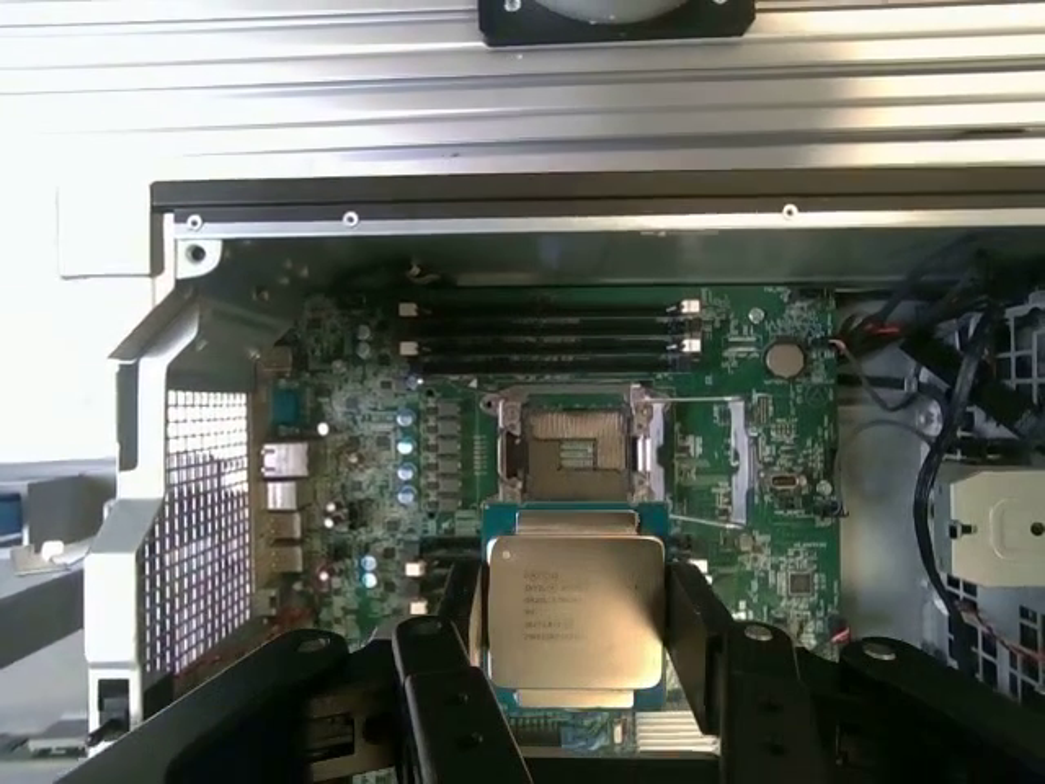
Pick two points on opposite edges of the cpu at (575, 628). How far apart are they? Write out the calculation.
Physical size: about 4.3 cm
Edges: (575, 507), (575, 708)
Size in the image = 708 - 507 = 201 px
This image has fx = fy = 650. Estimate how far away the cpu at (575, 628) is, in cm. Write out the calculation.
Depth = focal length * physical size / size in the image = 650 * 4.3 / 201 = 13.9 cm
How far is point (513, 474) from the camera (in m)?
0.349
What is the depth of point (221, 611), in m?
0.279
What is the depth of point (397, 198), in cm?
20.3
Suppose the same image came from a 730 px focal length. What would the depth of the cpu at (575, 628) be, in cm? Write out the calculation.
Depth = focal length * physical size / size in the image = 730 * 4.3 / 201 = 15.6 cm
